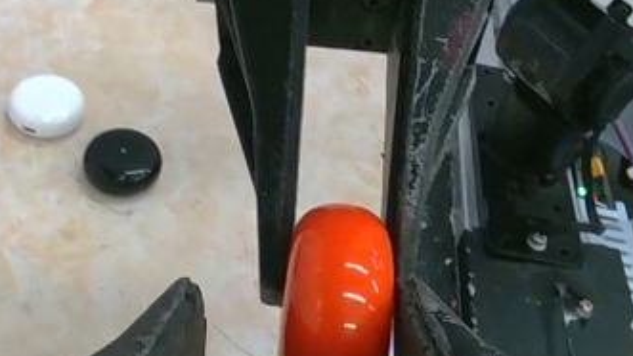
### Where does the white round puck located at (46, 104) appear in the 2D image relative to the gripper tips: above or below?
In the 2D image, the white round puck located at (46, 104) is above the gripper tips.

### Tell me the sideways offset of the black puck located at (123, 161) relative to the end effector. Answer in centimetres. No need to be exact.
Best guess: 11 cm left.

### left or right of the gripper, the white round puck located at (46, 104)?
Easy: left.

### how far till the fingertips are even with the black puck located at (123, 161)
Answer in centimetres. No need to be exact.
Close to 24 cm.

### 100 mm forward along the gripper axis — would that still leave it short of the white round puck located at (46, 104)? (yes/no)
Yes.

